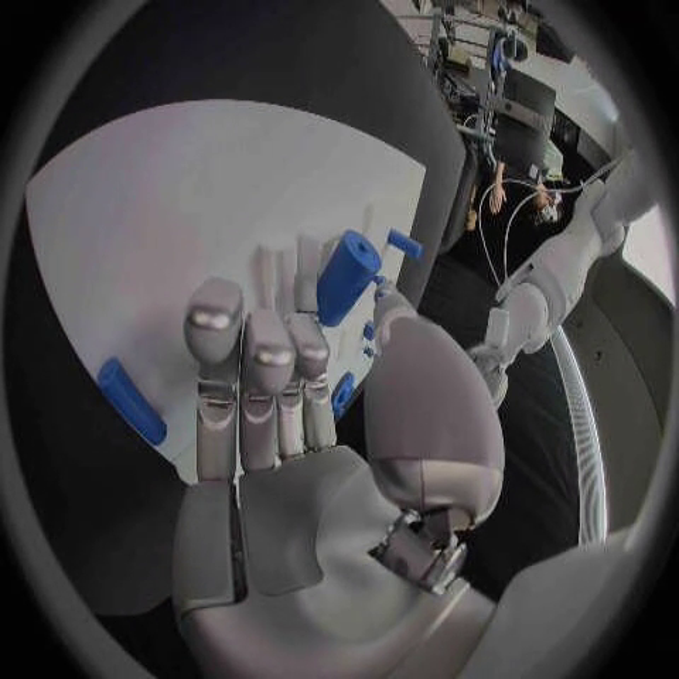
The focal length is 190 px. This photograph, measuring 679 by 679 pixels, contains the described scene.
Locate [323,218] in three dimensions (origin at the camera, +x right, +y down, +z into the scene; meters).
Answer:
(-0.010, -0.077, 0.142)

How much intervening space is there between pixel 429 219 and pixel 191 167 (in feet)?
1.463

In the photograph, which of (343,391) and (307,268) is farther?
(343,391)

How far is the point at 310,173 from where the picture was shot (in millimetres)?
114

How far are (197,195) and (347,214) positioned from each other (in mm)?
125

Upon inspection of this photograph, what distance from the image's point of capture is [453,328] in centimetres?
132.4

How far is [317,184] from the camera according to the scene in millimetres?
123

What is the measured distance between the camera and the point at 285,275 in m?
0.132

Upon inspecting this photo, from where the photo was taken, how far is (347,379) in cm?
33.5

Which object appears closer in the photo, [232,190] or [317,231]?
[232,190]

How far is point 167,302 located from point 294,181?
0.098 meters

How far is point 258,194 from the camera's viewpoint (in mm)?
95

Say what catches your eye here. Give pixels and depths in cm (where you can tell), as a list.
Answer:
- cylinder (344, 276): 13.5 cm
- loose blue peg (129, 401)

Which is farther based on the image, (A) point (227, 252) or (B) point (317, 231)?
(B) point (317, 231)

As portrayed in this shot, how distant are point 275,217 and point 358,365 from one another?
0.306m

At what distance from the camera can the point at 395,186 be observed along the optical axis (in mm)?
199

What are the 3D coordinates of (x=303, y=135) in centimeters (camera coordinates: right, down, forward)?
(-2.1, -10.5, 9.5)

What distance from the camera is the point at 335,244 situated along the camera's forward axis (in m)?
0.165
